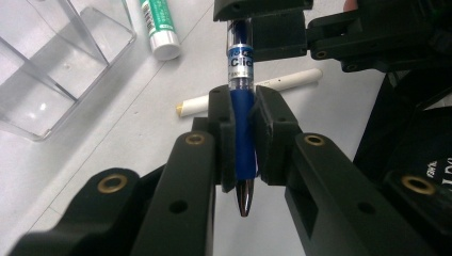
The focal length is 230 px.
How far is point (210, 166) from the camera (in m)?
0.068
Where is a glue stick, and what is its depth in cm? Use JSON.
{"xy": [165, 45], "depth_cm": 19.5}
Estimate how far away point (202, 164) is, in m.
0.068
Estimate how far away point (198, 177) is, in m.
0.063
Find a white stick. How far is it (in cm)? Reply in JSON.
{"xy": [195, 105], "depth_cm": 19.8}
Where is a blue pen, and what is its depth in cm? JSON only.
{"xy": [240, 76], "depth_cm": 11.7}
